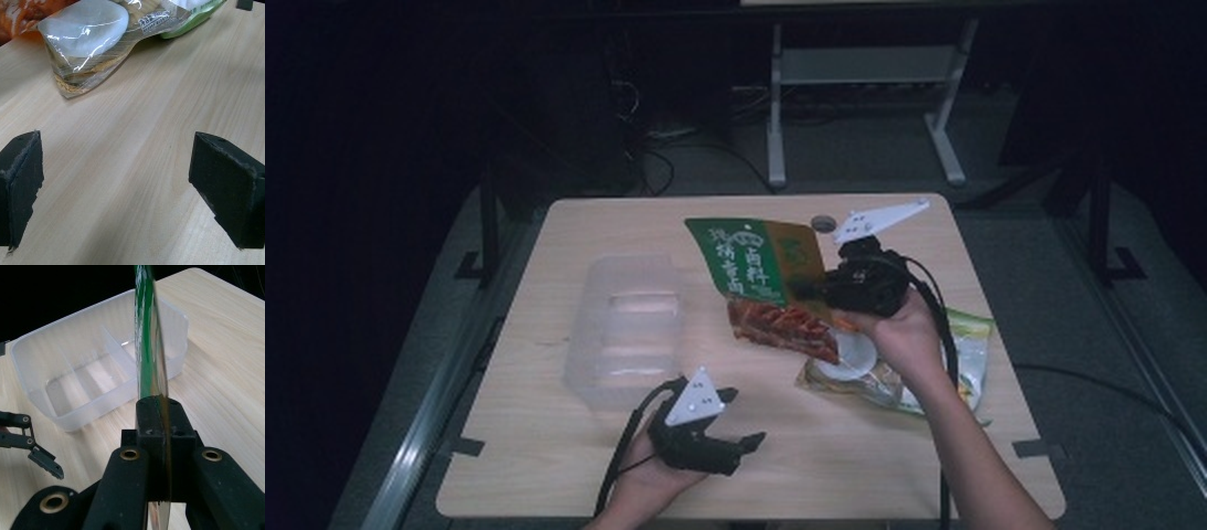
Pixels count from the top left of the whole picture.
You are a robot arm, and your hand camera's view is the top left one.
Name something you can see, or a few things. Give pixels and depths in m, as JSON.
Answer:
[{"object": "wrapped packet", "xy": [94, 33], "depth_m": 0.223}]

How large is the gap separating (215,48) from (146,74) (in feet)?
0.331

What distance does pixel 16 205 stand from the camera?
0.068 meters

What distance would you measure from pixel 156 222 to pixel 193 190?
3.7 centimetres

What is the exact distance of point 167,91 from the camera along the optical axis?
0.237m

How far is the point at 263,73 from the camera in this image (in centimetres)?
27.4

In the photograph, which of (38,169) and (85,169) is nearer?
(38,169)

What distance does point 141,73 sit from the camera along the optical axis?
248mm

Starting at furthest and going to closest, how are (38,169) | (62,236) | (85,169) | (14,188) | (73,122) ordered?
(73,122) > (85,169) > (62,236) > (38,169) > (14,188)

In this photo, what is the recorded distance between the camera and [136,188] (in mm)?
171

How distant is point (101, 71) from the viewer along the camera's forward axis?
0.222 metres

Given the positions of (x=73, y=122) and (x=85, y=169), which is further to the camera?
(x=73, y=122)

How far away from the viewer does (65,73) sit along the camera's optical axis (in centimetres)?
21.4

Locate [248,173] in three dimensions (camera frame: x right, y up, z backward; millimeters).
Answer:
(33, -12, -75)

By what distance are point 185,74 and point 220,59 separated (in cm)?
5.3

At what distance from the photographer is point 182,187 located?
0.581 ft

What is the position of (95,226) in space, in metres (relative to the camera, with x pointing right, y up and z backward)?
(-0.024, -0.059, -0.150)

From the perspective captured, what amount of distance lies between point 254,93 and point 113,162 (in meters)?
0.161
